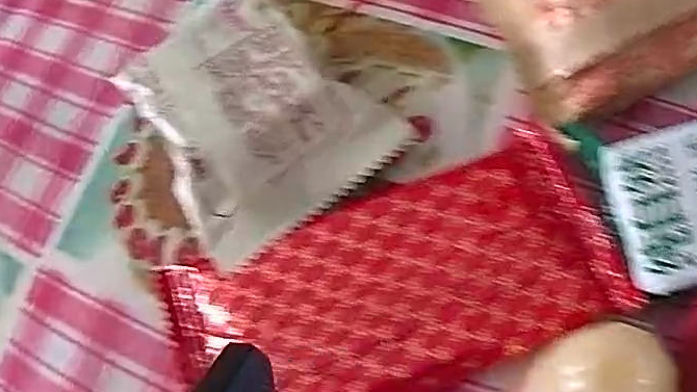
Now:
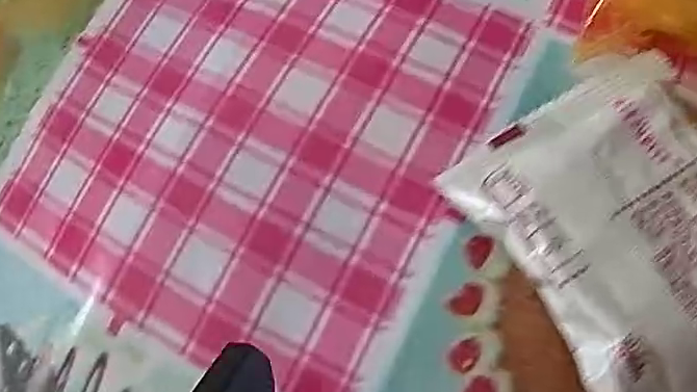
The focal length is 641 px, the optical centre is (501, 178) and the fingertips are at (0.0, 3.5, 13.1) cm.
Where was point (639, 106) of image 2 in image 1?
out of view
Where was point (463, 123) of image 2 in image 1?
[147, 42]
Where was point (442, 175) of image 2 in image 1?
[120, 73]
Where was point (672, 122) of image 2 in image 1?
[259, 5]
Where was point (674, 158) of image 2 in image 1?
[253, 28]
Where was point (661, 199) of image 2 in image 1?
[233, 54]
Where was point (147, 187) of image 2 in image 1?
out of view
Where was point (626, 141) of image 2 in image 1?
[219, 22]
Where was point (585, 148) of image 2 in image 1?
[189, 32]
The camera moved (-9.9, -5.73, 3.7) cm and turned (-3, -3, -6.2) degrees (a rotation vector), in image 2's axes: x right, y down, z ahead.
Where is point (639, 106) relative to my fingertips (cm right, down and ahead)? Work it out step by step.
In image 1: out of view, so can't triangulate
Estimated depth ≈ 14.6 cm
Right of the camera = (x - centre x) * depth / focal length = (639 - 501) * 14.6 / 641 = 3.1 cm
Down from the camera = (y - centre y) * depth / focal length = (106 - 178) * 14.6 / 641 = -1.6 cm
Offset = (right, down, depth) - fingertips = (3.1, -1.6, 14.6) - (0.0, 3.5, 13.1) = (3.1, -5.1, 1.5) cm
Between the fingers? no
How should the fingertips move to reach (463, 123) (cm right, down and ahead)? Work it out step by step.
In image 1: (147, 42)
Lens distortion: too large to triangulate
Estimated depth ≈ 16.3 cm
Right of the camera = (x - centre x) * depth / focal length = (463 - 501) * 16.3 / 641 = -1.0 cm
Down from the camera = (y - centre y) * depth / focal length = (123 - 178) * 16.3 / 641 = -1.4 cm
Offset = (right, down, depth) - fingertips = (-1.0, -1.4, 16.3) - (0.0, 3.5, 13.1) = (-1.0, -4.9, 3.2) cm
Between the fingers? no
